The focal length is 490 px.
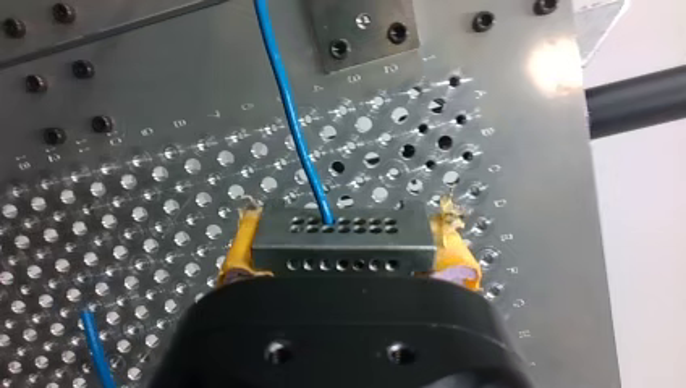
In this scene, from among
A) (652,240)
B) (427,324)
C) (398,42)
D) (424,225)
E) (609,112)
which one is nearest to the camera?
(427,324)

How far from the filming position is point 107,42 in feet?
0.894

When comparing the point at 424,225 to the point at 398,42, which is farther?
the point at 398,42

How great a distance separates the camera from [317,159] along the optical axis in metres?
0.284

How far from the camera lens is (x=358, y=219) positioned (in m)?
0.119

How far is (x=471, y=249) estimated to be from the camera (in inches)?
11.62

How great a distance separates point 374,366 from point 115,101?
10.28 inches

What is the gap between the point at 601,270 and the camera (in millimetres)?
291

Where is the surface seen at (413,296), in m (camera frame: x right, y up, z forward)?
(0.012, -0.016, 0.086)

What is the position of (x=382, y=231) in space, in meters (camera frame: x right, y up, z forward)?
(0.009, -0.006, 0.115)

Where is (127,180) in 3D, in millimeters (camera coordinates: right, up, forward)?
(-128, 16, 286)

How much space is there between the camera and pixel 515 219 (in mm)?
288

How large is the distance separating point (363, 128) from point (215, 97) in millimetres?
86

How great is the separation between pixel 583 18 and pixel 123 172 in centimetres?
27.7

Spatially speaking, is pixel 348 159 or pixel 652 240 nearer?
pixel 348 159

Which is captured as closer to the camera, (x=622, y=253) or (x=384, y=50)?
(x=384, y=50)

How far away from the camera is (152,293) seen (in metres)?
0.300

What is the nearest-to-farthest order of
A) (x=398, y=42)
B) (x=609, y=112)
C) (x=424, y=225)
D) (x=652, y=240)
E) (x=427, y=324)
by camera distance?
(x=427, y=324), (x=424, y=225), (x=398, y=42), (x=609, y=112), (x=652, y=240)

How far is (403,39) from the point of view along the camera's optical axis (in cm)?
26.7

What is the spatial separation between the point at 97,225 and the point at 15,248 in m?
0.055

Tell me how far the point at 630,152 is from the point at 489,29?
0.121m

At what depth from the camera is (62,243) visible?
0.971 ft

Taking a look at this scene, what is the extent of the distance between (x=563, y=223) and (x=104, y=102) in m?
0.274
